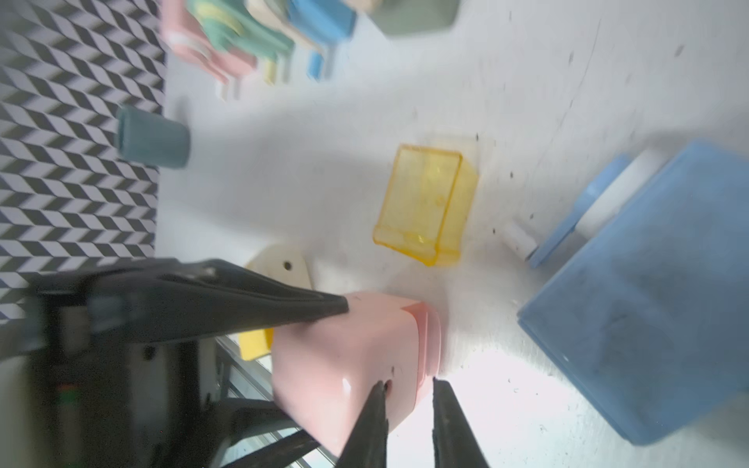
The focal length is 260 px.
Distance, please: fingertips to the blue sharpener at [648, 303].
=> ~0.083 meters
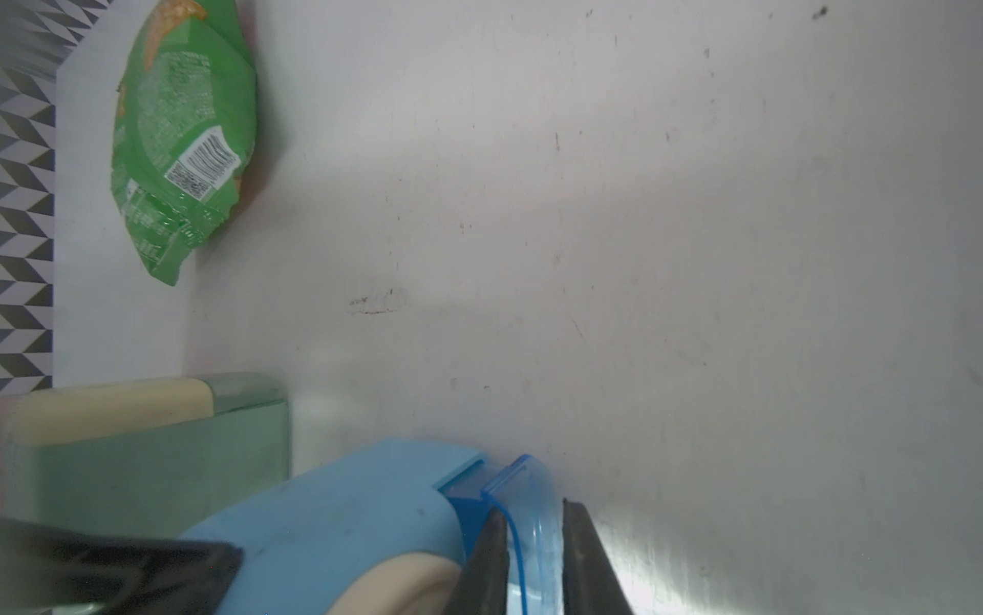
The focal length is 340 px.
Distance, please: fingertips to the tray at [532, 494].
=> ~0.016 meters
